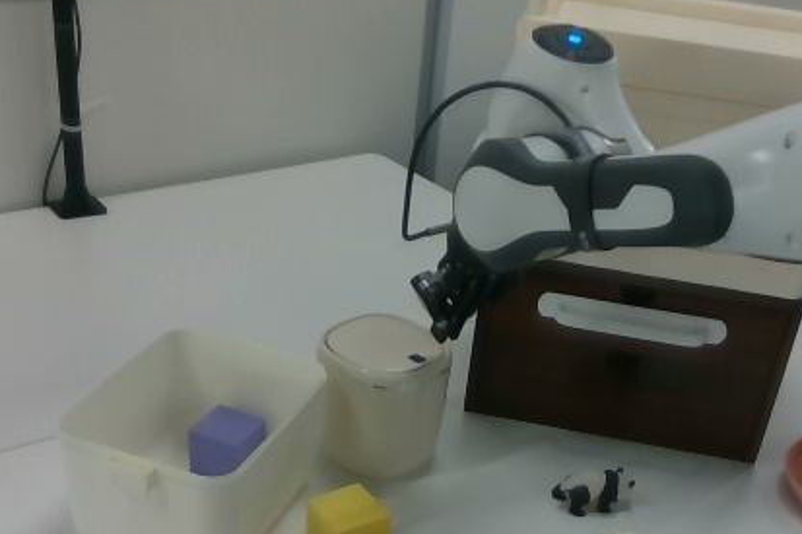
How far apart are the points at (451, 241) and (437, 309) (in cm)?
7.6
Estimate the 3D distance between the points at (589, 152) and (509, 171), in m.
0.078
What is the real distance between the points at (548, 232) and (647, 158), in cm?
9.7
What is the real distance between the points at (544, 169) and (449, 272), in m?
0.272
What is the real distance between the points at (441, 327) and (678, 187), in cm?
45.1
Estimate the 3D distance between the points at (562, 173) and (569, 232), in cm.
4.2
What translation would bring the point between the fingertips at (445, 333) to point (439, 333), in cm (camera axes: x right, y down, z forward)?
-0.7, 0.2, -2.0
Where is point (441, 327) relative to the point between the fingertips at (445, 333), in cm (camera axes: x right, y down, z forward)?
-0.5, -0.3, -2.7
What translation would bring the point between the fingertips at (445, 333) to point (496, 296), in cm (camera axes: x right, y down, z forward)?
5.0, -3.4, -3.2
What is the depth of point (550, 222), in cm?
86.9
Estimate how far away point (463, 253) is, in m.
1.106
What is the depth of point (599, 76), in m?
0.942
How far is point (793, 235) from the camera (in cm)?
76.1
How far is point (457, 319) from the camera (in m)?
1.221
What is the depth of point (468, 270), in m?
1.137
